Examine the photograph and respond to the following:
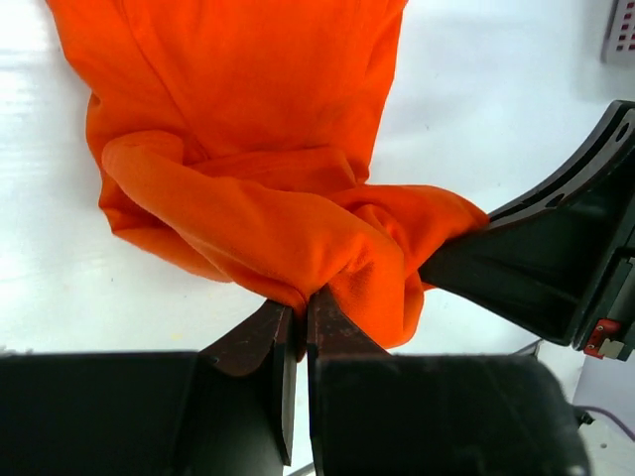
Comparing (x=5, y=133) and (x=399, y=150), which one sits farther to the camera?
(x=399, y=150)

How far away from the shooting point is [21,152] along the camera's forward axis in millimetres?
206

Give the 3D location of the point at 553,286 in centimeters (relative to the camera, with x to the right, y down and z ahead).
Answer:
(10.3, 1.9, 17.0)

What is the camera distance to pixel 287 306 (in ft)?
0.378

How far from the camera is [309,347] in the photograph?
0.085 m

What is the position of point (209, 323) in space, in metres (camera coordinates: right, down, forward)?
(-0.086, 0.062, 0.300)

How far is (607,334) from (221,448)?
0.169 metres

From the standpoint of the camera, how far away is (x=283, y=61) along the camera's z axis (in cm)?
24.3

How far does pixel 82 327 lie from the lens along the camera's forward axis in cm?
25.2

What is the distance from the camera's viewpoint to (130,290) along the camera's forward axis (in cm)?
26.0

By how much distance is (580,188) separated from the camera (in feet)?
0.495

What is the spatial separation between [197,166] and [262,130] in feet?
0.164

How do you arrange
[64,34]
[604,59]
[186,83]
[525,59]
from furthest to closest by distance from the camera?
1. [604,59]
2. [525,59]
3. [186,83]
4. [64,34]

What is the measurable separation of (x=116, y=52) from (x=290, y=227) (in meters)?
0.144

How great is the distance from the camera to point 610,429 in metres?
0.725

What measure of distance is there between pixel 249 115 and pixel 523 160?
344mm

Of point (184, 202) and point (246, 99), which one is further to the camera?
point (246, 99)

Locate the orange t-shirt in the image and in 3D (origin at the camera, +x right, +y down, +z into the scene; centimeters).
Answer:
(248, 119), at (-4.5, -7.8, 24.4)
